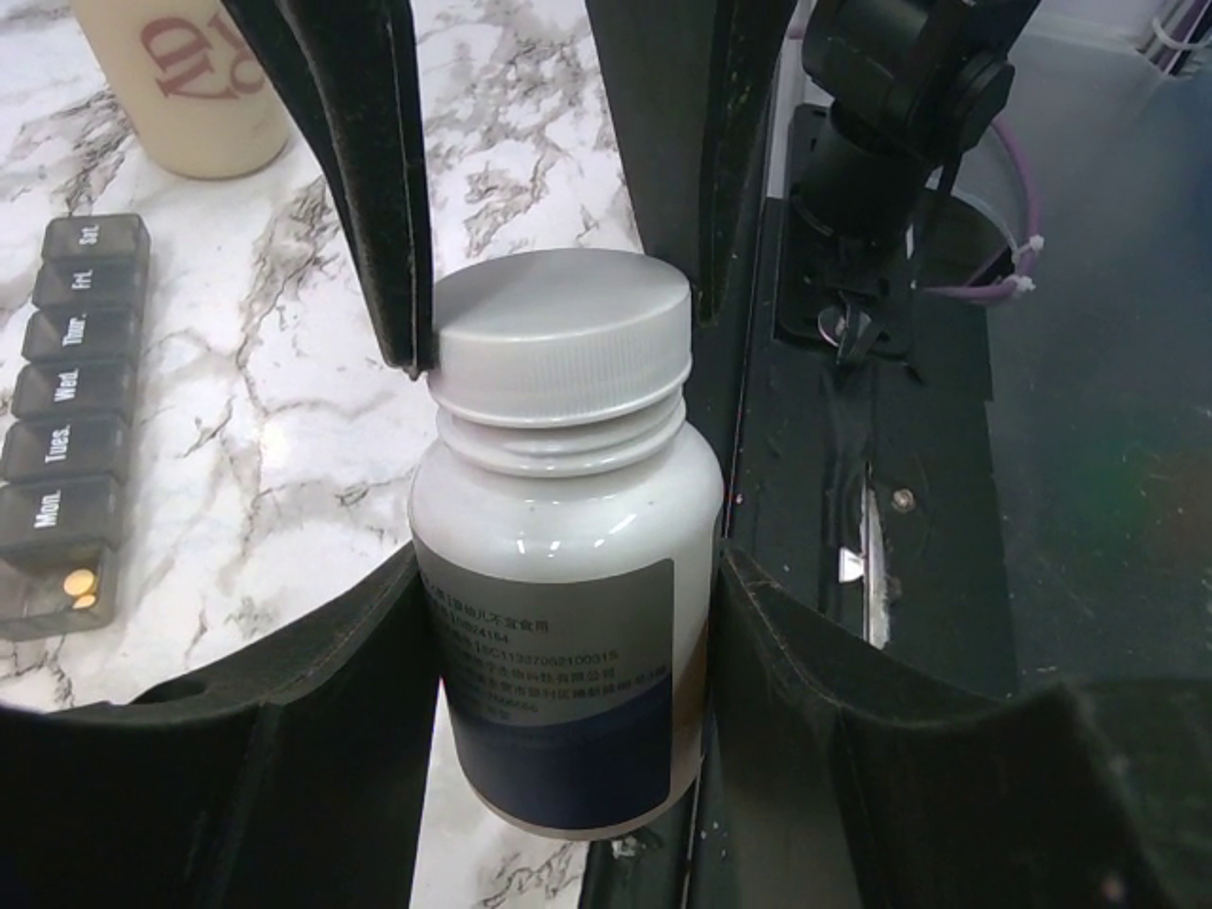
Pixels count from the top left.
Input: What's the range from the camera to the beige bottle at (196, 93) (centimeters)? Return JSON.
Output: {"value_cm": 35.0}
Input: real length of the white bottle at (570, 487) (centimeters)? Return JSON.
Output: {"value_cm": 9.8}
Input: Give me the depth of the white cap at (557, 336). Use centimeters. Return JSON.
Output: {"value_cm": 9.1}
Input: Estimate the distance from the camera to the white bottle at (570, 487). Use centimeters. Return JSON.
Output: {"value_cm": 10.1}
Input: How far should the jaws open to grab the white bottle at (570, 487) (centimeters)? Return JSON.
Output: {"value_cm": 4.5}
